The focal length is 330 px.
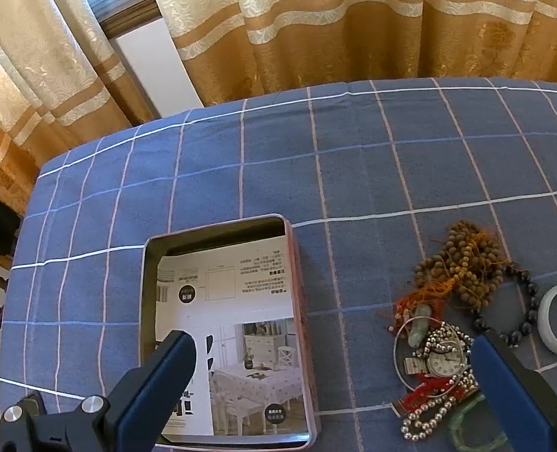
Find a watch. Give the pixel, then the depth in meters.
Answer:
(442, 361), 0.239 meters

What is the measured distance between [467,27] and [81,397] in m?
0.98

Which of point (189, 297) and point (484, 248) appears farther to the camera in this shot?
point (189, 297)

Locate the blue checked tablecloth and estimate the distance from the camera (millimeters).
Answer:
(372, 169), 350 millimeters

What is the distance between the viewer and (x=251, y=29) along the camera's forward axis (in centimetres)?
58.5

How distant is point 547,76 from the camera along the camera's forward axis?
0.73 metres

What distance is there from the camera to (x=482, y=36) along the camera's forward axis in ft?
1.94

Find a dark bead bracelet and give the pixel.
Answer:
[528,321]

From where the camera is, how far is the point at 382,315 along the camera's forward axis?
277mm

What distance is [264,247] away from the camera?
0.33 meters

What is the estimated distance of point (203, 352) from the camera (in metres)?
0.30

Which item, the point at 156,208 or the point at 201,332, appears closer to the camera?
the point at 201,332

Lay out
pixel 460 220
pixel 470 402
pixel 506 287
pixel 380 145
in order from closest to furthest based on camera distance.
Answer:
pixel 470 402
pixel 506 287
pixel 460 220
pixel 380 145

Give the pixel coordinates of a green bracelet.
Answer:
(478, 442)

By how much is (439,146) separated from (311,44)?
1.497 feet

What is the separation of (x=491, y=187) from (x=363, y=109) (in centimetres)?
18.3

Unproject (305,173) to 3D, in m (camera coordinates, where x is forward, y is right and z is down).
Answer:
(0.367, 0.029, -0.059)

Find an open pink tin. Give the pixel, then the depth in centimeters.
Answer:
(300, 299), 26.7 centimeters

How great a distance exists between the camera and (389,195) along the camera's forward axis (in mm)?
332

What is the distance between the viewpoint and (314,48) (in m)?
0.67

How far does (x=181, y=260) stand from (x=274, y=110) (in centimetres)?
22.2

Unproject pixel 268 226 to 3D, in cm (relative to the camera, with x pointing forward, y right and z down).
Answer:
(31.7, -0.9, 0.1)
